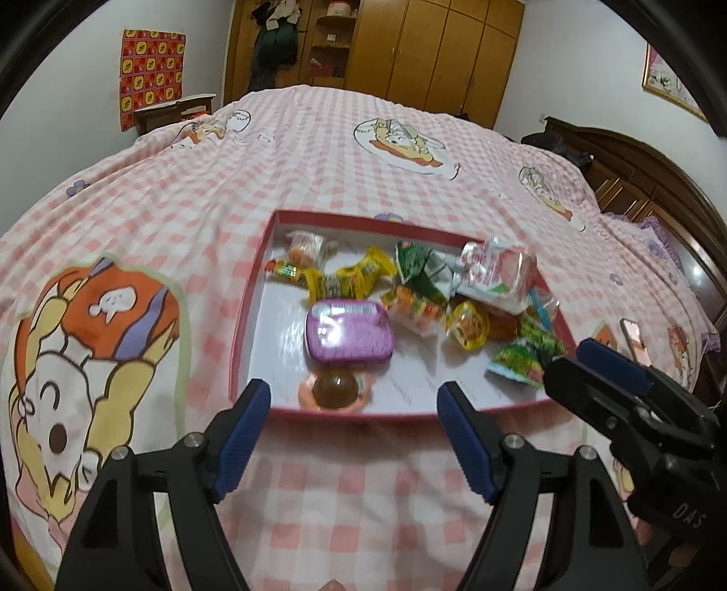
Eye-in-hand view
Operator: What's the straight distance from the brown round candy at [336, 389] over to the purple tin at [347, 330]?
(A) 0.020 m (B) 0.010 m (C) 0.040 m (D) 0.005 m
Robot: C
Operator: What's the straight distance from the red-rimmed tray at [247, 313] over to the green packet at [415, 268]?
(A) 0.272 m (B) 0.092 m (C) 0.190 m (D) 0.132 m
Robot: D
Operator: What's the straight distance from the pink pouch at [500, 268] over to the point at [367, 334]?
(A) 0.033 m (B) 0.065 m (C) 0.253 m (D) 0.128 m
Robot: D
Operator: What's the straight distance from the bed at [272, 150] over to the point at [321, 399]?
(A) 0.459 m (B) 0.223 m
Robot: A
